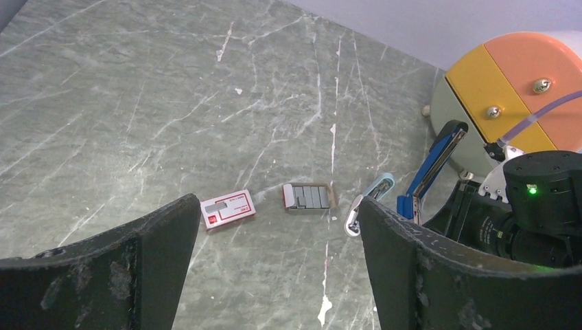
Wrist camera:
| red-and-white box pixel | [227, 208] |
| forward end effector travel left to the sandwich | No sandwich in this image. |
